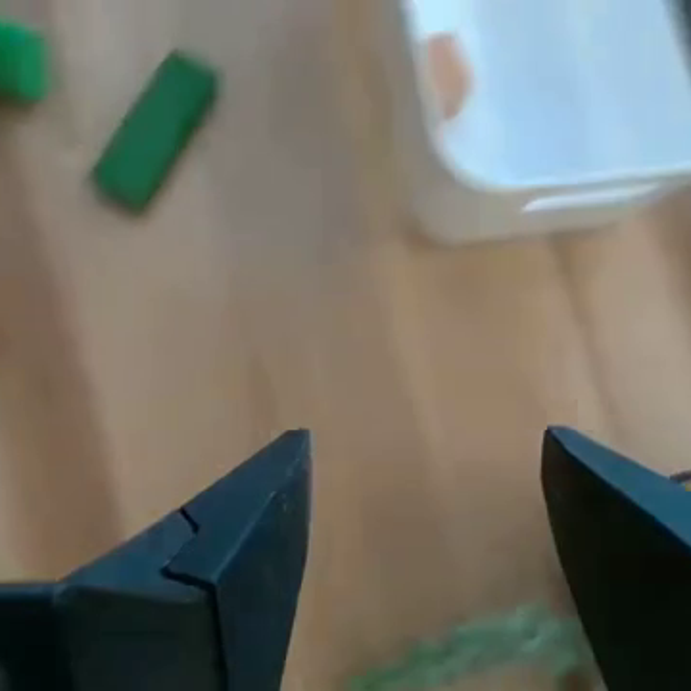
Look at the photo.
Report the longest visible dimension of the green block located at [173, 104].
roughly 7.5 centimeters
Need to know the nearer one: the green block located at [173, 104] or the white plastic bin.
the green block
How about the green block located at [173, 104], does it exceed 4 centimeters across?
no
